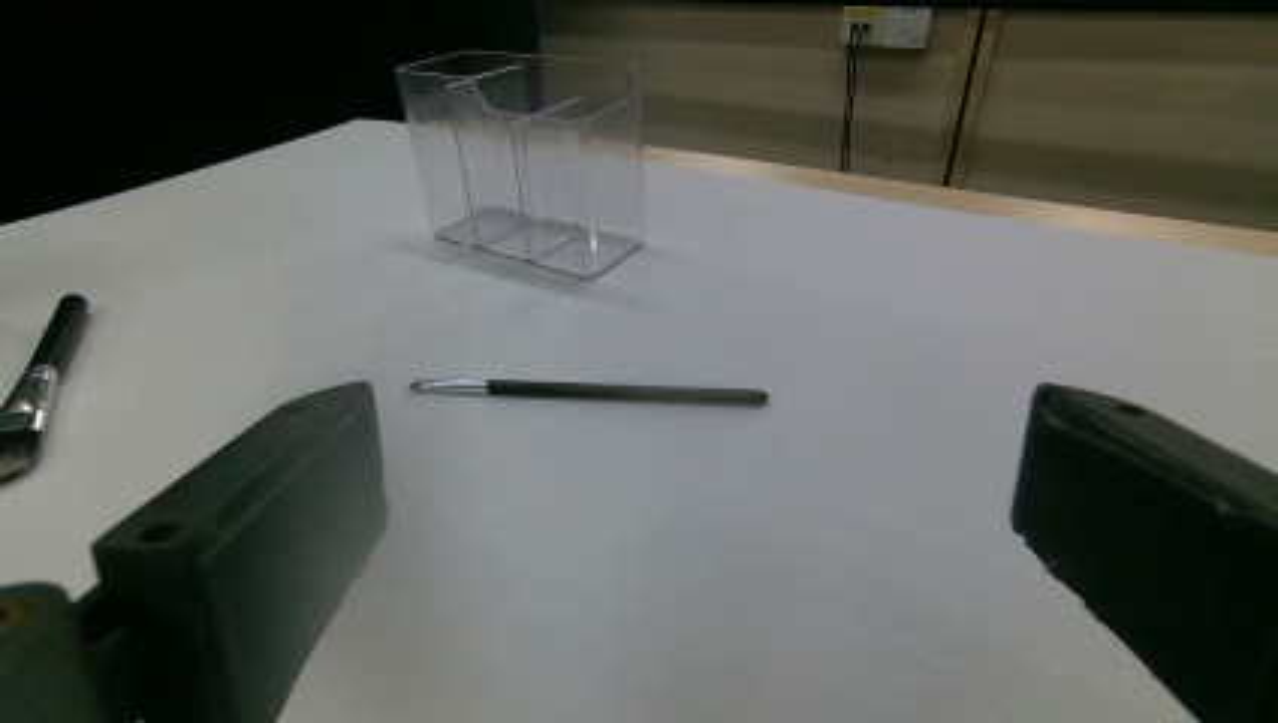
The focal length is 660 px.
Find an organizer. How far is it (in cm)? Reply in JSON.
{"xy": [525, 122], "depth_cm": 31.9}
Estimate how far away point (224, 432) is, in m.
0.263
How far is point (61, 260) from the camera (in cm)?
40.7
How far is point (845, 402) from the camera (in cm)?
26.1
